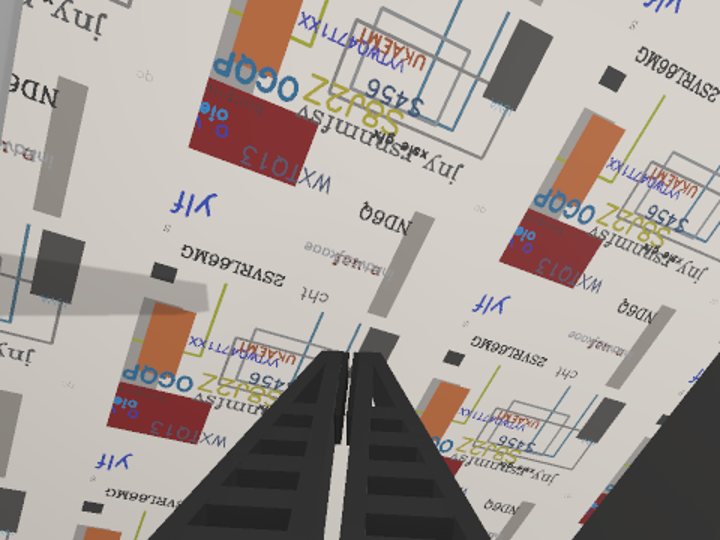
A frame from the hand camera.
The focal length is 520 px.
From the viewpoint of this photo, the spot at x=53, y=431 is 14.6cm away.
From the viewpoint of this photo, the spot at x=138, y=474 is 15.7cm away.
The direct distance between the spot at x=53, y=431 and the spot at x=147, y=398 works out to 2.8cm.
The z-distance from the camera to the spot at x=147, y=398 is 14.6cm.
